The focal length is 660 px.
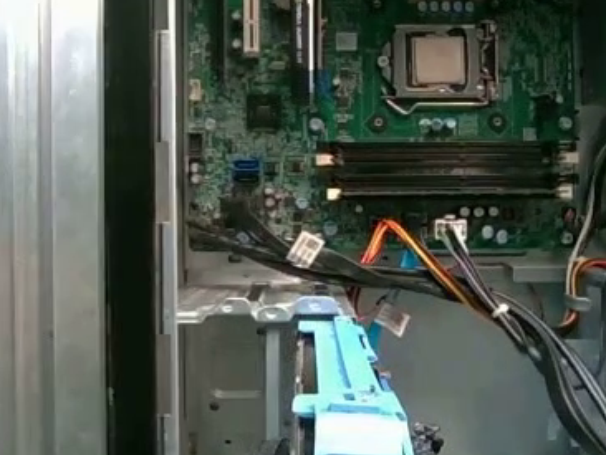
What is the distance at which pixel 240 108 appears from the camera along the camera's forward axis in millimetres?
407

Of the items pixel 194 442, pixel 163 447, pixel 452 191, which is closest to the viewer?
pixel 163 447

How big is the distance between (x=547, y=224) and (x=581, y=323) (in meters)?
0.064

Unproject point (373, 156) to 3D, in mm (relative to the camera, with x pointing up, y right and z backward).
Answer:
(44, 43, -401)

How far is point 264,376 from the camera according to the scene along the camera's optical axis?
427 millimetres

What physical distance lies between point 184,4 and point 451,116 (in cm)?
18.1

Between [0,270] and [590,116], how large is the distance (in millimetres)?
395

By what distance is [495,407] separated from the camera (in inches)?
17.00

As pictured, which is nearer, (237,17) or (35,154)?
(237,17)

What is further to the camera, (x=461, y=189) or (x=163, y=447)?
(x=461, y=189)

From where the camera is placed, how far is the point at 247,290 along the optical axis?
36.4 cm

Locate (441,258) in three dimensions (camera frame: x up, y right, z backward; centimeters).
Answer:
(-1.9, 8.5, -40.3)

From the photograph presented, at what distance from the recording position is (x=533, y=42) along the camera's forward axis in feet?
1.338

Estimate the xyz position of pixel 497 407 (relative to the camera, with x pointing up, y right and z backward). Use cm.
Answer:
(-11.8, 12.8, -43.2)

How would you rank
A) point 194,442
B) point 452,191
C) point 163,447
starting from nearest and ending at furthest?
point 163,447
point 452,191
point 194,442

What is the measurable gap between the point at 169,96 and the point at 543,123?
254 millimetres

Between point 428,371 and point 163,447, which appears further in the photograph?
point 428,371

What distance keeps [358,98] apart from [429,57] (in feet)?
0.167

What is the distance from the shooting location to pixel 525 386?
431 millimetres

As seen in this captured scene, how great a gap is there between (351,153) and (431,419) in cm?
18.3

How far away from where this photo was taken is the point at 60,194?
0.425 m

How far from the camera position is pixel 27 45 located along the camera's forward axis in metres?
0.423

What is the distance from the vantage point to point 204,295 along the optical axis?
354 millimetres
